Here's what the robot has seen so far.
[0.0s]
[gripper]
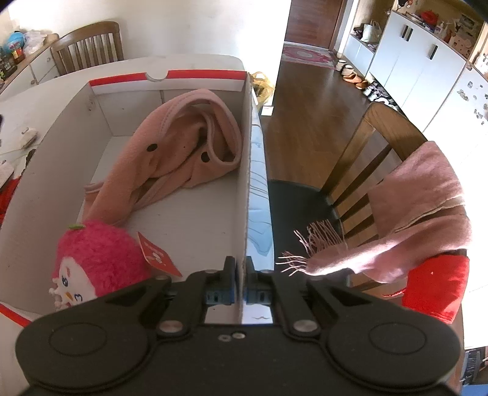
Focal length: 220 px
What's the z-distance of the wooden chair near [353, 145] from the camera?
20.0 inches
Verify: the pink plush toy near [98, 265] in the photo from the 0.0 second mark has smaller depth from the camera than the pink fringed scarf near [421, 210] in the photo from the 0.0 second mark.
yes
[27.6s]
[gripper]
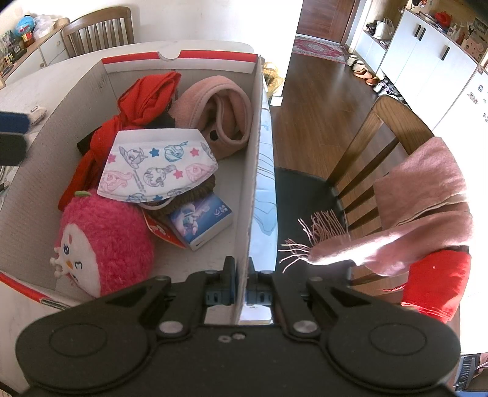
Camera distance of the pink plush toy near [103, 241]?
5.7 inches
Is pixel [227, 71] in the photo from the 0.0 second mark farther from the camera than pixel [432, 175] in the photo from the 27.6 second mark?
no
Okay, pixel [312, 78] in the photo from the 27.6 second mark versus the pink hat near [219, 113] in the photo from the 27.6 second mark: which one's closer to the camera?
the pink hat near [219, 113] in the photo from the 27.6 second mark
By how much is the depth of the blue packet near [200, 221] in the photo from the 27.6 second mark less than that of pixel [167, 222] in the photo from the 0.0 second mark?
1.5 inches
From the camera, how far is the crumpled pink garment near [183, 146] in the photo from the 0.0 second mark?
8.8 inches
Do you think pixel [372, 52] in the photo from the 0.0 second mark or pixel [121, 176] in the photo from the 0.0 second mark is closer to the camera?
pixel [121, 176] in the photo from the 0.0 second mark
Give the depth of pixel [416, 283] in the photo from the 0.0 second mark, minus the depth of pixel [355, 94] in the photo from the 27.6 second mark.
-55.0 inches
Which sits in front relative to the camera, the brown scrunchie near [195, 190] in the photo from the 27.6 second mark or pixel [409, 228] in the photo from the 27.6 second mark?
the brown scrunchie near [195, 190] in the photo from the 27.6 second mark
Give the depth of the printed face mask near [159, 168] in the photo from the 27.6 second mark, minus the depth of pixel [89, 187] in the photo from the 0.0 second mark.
-1.5 inches
